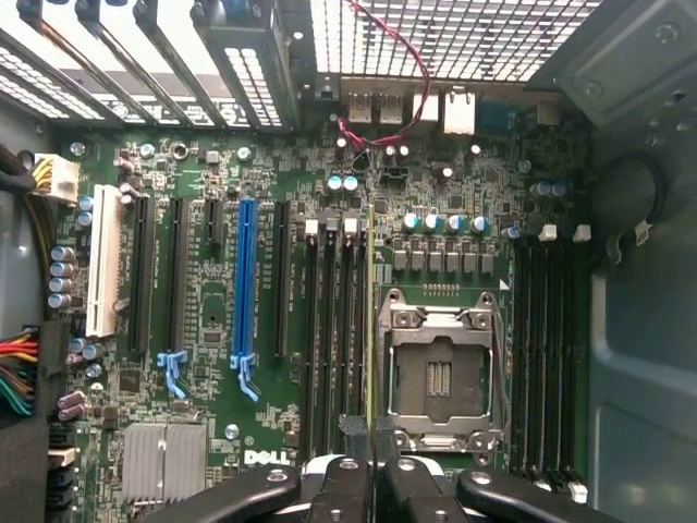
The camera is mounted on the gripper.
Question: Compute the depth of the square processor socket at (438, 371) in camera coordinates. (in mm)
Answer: About 253 mm

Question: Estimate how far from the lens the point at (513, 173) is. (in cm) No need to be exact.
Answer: About 26 cm

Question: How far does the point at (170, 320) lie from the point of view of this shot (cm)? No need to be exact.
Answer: About 25 cm

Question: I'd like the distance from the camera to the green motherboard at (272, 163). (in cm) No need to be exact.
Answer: About 26 cm

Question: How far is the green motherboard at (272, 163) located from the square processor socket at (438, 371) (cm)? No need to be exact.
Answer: About 16 cm

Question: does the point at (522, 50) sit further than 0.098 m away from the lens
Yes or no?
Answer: Yes

